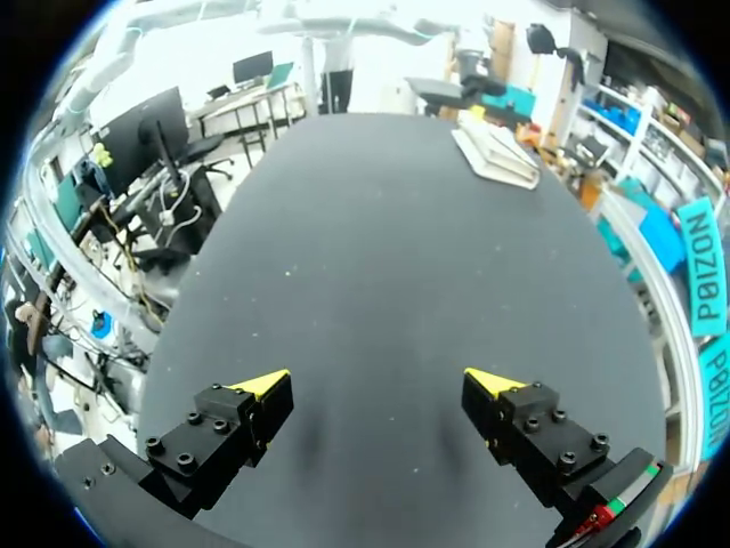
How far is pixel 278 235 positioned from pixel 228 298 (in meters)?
0.099

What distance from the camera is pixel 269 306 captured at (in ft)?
0.714

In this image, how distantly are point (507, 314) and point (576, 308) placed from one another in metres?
0.116

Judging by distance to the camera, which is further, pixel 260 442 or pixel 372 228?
pixel 372 228

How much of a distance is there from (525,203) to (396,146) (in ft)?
0.901

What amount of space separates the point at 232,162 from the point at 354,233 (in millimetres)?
2613

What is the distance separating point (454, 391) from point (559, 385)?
0.383ft

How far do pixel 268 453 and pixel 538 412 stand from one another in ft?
0.598

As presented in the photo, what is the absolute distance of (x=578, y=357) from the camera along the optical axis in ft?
0.615

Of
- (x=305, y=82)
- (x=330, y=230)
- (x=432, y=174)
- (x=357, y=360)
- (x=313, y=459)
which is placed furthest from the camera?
(x=305, y=82)

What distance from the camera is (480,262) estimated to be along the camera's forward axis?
0.260 meters

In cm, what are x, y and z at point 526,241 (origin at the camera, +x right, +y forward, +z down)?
(20.6, 28.7, -5.9)

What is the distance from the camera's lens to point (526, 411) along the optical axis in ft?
0.207

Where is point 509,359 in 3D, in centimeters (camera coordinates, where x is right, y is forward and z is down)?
(12.2, 19.2, 6.9)

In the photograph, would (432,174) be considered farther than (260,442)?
Yes

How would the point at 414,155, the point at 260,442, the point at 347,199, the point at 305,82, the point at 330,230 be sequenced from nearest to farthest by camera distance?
1. the point at 260,442
2. the point at 330,230
3. the point at 347,199
4. the point at 414,155
5. the point at 305,82

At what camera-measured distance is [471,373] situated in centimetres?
10.6

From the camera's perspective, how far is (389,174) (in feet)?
1.199

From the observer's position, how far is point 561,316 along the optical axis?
21.8cm

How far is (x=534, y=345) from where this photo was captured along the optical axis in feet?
0.654

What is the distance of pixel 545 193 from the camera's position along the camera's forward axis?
38.1 centimetres

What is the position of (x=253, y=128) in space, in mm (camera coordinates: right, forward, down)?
(-1748, 2575, -2202)

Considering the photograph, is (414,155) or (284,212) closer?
(284,212)
